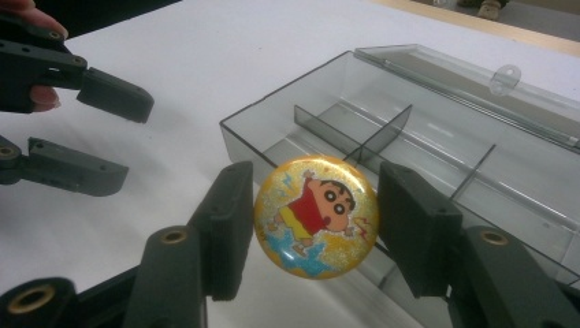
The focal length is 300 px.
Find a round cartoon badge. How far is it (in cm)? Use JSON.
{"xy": [315, 208], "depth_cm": 8.5}
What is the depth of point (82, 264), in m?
0.166
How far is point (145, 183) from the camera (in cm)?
20.4
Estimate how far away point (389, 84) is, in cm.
22.0
